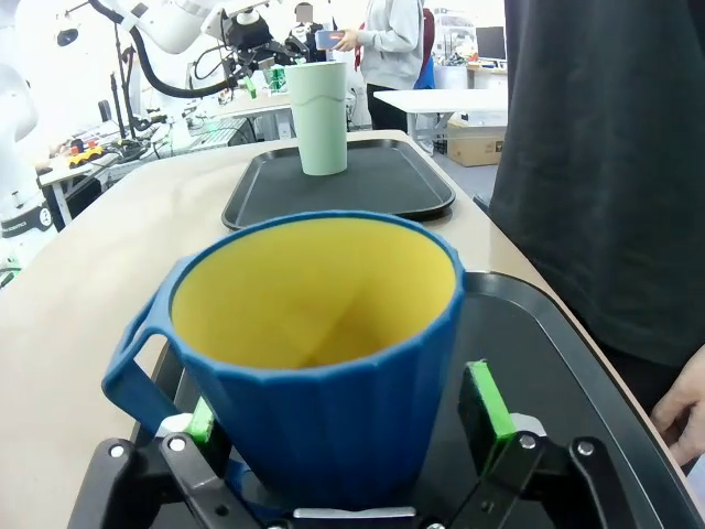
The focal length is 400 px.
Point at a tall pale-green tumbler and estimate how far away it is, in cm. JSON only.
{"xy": [316, 83], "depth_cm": 48.5}
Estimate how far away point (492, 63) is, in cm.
339.1
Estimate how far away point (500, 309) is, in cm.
27.1
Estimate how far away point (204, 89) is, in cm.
71.8
